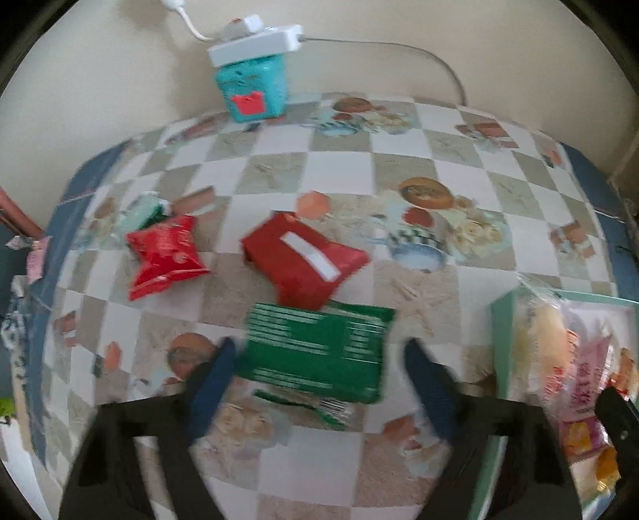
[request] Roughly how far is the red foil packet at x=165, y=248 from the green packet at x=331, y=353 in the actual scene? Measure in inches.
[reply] 5.5
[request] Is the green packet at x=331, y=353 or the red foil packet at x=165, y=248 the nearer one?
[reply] green packet
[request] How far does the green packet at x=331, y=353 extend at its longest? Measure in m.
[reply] 0.068
